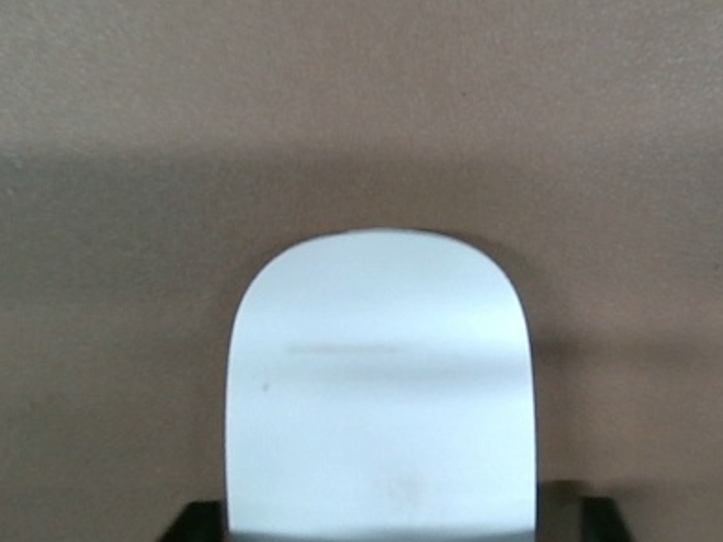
[request] how far between the white mouse at x=381, y=408 and pixel x=580, y=129
Reply in plain English.
[reply] Pixel x=580, y=129 lies at a distance from the white mouse at x=381, y=408 of about 2.5 inches.
[request] In terms of depth, which comes first from the camera: pixel x=10, y=347 or the white mouse at x=381, y=408? Reply in plain English.
[reply] When pixel x=10, y=347 and the white mouse at x=381, y=408 are compared by distance to the camera, the closer is the white mouse at x=381, y=408.
[request] Pixel x=517, y=453 and pixel x=133, y=541: which of them is farther from the lens? Reply in plain English.
[reply] Out of pixel x=517, y=453 and pixel x=133, y=541, the one further from the camera is pixel x=133, y=541.
[request] What's the distance from my viewpoint to pixel x=54, y=321? Reply in plain English.
[reply] Pixel x=54, y=321 sits 6.1 inches from the camera.
[request] Distance of pixel x=613, y=375 from camera < 3 inches? True or false?
[reply] False
